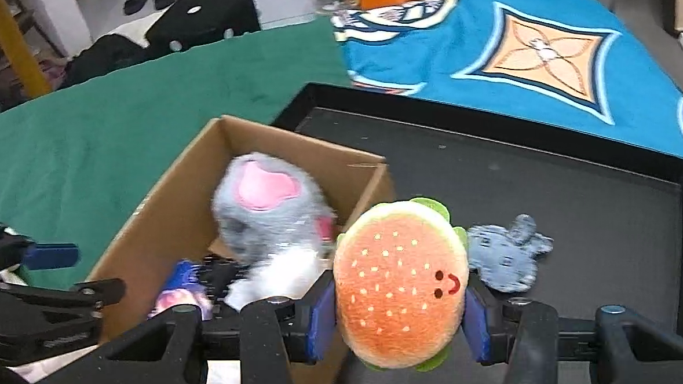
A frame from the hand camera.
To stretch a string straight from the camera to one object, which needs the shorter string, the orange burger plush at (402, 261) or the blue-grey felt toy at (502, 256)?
The orange burger plush
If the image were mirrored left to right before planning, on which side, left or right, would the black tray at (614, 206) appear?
Left
